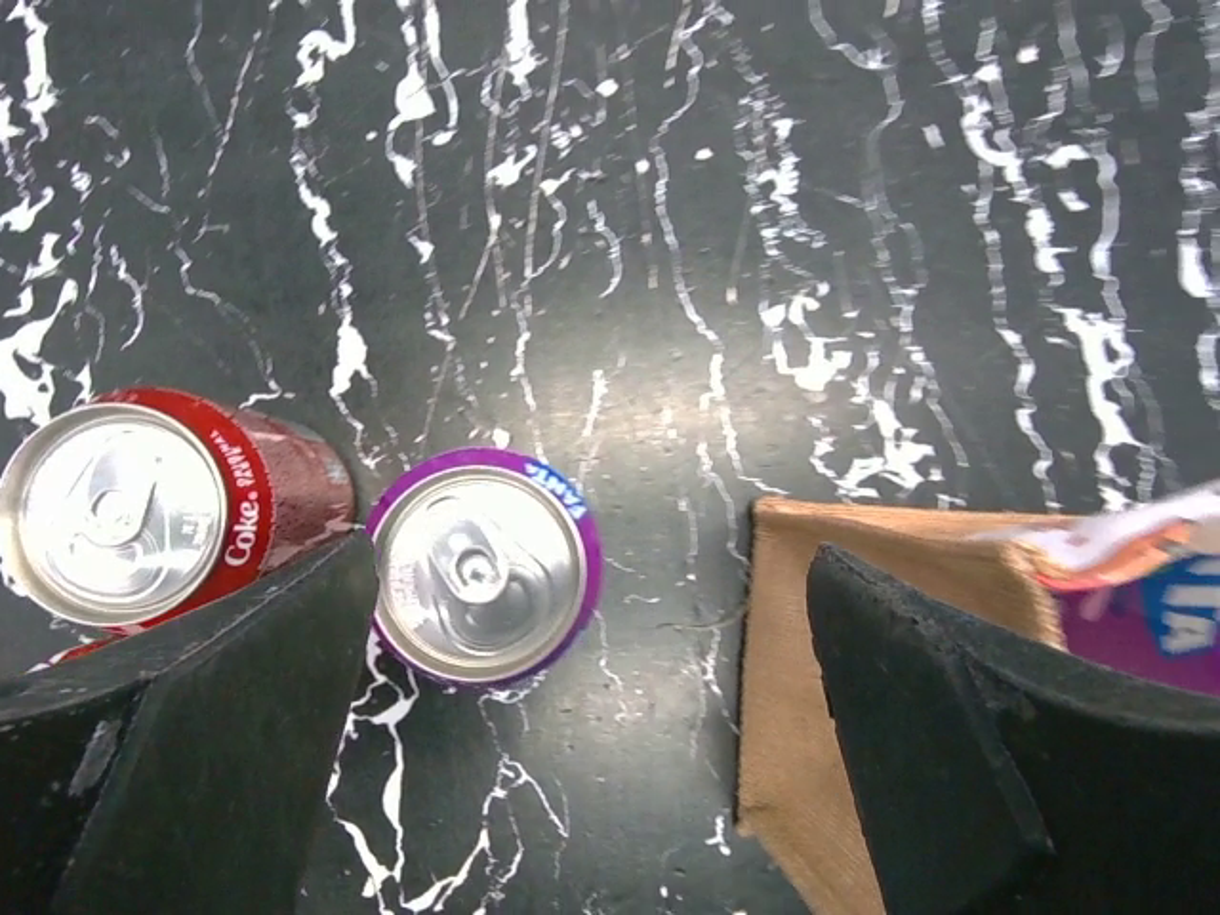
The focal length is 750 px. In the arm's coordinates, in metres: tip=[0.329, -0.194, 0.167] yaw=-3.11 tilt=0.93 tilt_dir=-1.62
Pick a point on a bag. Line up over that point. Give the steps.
Bag: at (1167, 607)
Going straight down, the gripper lands at: (573, 547)
Gap right in the image ~ 0.197 m
Gap up in the image ~ -0.022 m
Image right, in the arm's axes = (cos(yaw), sin(yaw)) = (cos(-3.11), sin(-3.11)) = (-1.000, -0.032)
Image up, in the arm's axes = (-sin(yaw), cos(yaw)) = (0.032, -1.000)
Move = gap right * image right + gap up * image up = 0.197 * (-1.000, -0.032) + (-0.022) * (0.032, -1.000) = (-0.198, 0.016) m
New position = tip + move = (0.329, -0.194) + (-0.198, 0.016) = (0.131, -0.178) m
Distance to move = sqrt((-0.198)**2 + 0.016**2) = 0.199 m
Lined up before moving (within 0.02 m)? 0.199 >= 0.02, so no
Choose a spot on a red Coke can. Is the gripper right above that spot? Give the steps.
Red Coke can: at (124, 511)
Going straight down, the gripper lands at: (573, 547)
Gap right in the image ~ -0.108 m
Gap up in the image ~ 0.008 m
Image right, in the arm's axes = (cos(yaw), sin(yaw)) = (cos(-3.11), sin(-3.11)) = (-1.000, -0.032)
Image up, in the arm's axes = (-sin(yaw), cos(yaw)) = (0.032, -1.000)
Move = gap right * image right + gap up * image up = -0.108 * (-1.000, -0.032) + 0.008 * (0.032, -1.000) = (0.108, -0.005) m
New position = tip + move = (0.329, -0.194) + (0.108, -0.005) = (0.437, -0.199) m
Distance to move = sqrt(0.108**2 + (-0.005)**2) = 0.108 m
Lined up (within 0.02 m)? 0.108 >= 0.02, so no
